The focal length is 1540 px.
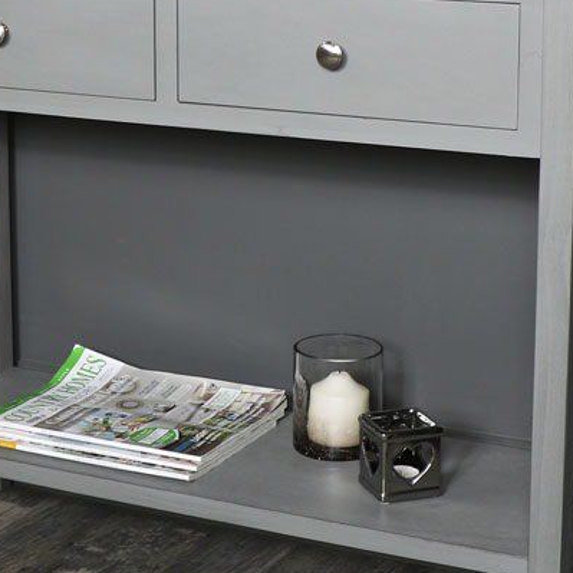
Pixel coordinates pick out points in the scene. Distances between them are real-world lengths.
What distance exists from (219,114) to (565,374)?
52 centimetres

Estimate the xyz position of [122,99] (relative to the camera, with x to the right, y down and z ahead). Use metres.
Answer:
(-0.21, -0.24, 1.93)

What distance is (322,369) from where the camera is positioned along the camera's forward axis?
84.4 inches

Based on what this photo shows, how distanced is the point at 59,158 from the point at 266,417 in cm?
58

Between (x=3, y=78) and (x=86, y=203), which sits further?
(x=86, y=203)

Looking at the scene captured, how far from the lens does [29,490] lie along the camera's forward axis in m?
2.56

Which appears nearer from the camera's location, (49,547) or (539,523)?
(539,523)

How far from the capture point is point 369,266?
230cm

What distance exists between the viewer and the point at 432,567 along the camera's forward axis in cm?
229

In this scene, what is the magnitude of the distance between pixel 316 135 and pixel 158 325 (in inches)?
28.9

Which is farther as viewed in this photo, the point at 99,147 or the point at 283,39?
the point at 99,147

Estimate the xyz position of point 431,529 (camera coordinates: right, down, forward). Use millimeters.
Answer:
(180, 301, 1939)

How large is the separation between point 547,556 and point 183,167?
2.89 feet

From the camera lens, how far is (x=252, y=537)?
2388 mm

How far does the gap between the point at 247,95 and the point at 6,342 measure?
871mm

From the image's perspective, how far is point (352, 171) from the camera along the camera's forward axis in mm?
2276

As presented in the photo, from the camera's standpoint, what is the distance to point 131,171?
8.02 feet

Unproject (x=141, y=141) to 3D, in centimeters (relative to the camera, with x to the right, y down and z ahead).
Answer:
(-23, -23, 243)

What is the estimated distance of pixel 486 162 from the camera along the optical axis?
2.19m

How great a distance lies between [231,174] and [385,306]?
0.31 meters

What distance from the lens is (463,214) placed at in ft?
7.28
